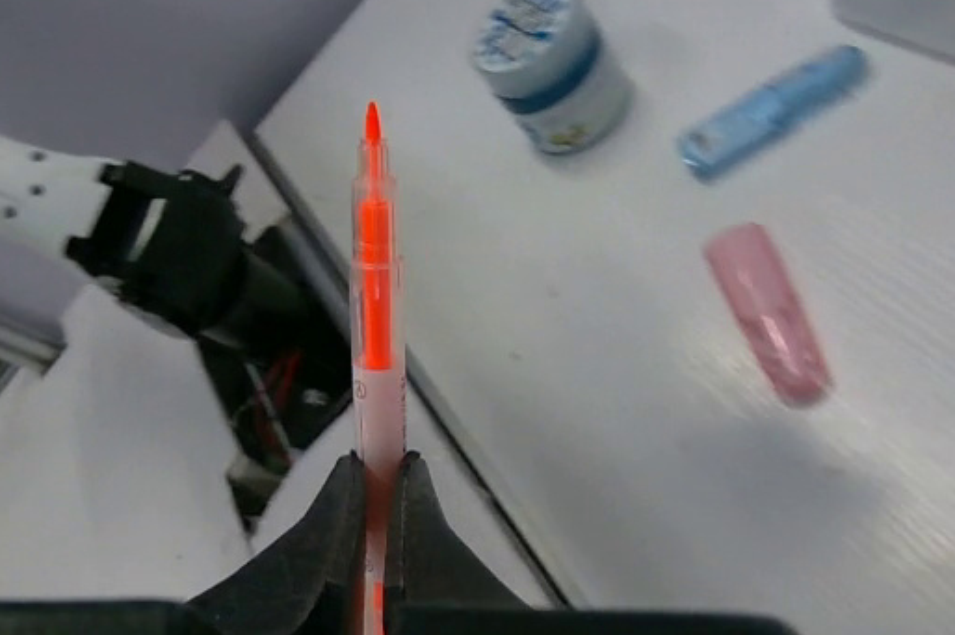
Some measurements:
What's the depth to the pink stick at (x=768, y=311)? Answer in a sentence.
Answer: The pink stick at (x=768, y=311) has a depth from the camera of 30.2cm.
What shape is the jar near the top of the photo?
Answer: A short, wide cylinder
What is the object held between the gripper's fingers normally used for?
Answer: Writing or marking
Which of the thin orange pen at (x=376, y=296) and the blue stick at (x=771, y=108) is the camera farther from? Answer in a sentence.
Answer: When the thin orange pen at (x=376, y=296) and the blue stick at (x=771, y=108) are compared by camera distance, the farther is the blue stick.
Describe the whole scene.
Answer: A dark gripper holds a clear and bright orange pen upright over a white table. On the table are a white and blue jar, a blue stick-like object and a shiny pink object. Part of a white and black robot arm is visible on the left beyond the table's edge.
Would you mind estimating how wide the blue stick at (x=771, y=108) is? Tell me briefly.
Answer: In reality, the blue stick at (x=771, y=108) is 2.5cm wide.
